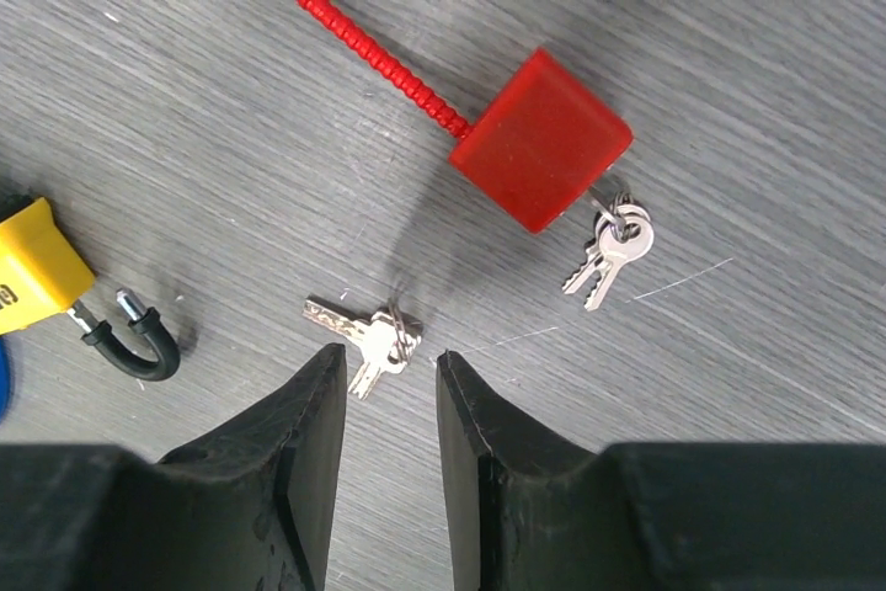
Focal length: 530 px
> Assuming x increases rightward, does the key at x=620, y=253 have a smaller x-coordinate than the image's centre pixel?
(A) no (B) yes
(A) no
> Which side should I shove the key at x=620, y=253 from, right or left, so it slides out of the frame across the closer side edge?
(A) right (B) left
(B) left
